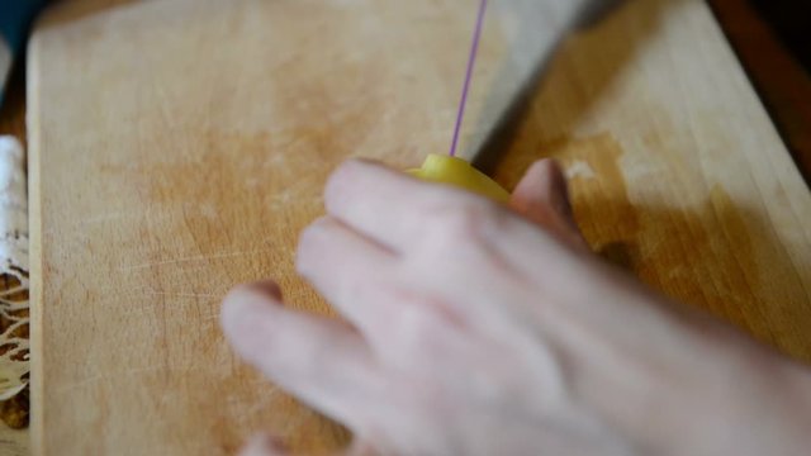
depth of the peeled potato at (459, 176) (millimeters): 550
